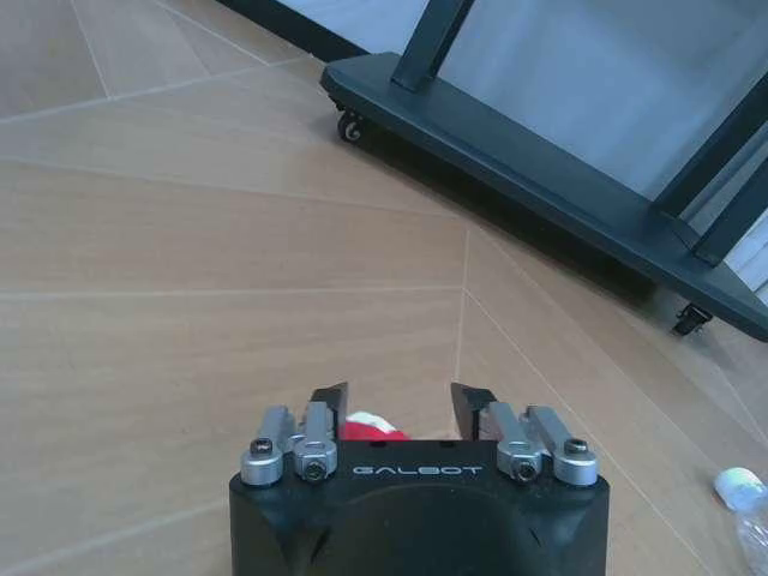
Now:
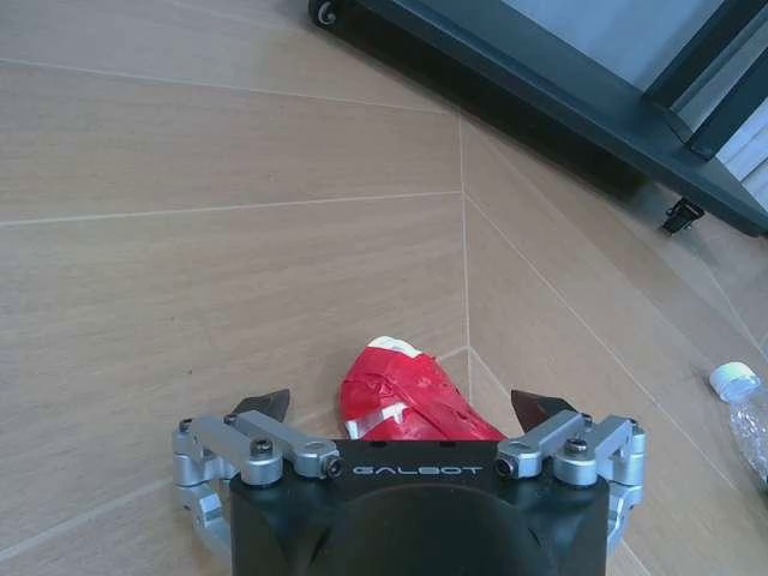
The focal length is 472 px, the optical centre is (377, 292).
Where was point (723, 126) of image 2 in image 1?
[725, 235]
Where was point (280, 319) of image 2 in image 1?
[272, 391]
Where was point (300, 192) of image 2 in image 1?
[308, 281]
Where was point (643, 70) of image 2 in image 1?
[652, 181]
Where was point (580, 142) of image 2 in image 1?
[590, 245]
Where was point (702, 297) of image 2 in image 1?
[714, 400]
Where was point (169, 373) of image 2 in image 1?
[165, 431]
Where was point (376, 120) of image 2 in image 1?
[387, 221]
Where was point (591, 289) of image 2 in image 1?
[588, 385]
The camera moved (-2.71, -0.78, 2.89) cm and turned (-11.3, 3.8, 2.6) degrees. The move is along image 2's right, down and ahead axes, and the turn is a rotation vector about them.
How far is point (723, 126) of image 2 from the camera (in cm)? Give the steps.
In image 1: (725, 235)
Lens distortion: small
With the camera's turn undone = (725, 235) rotated by (11.3, -3.8, -2.6) degrees = (689, 127)
Disparity in x = 689 - 723 = -34 px
Pixels from centre = 689 - 377 = 312 px
Depth = (focal length * move right - pixels from centre * move ahead) / disparity = (472 * (-2.71) - 312 * 2.89) / (-34) = (-1279.12 - 901.68) / (-34) = -2180.8 / (-34) = 64.1 cm
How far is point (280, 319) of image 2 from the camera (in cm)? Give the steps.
In image 1: (272, 391)
Lens distortion: small
With the camera's turn undone = (272, 391) rotated by (11.3, -3.8, -2.6) degrees = (244, 303)
Disparity in x = 244 - 280 = -36 px
Pixels from centre = 244 - 377 = -133 px
Depth = (focal length * move right - pixels from centre * move ahead) / disparity = (472 * (-2.71) - (-133) * 2.89) / (-36) = (-1279.12 - (-384.37)) / (-36) = -894.75 / (-36) = 24.9 cm
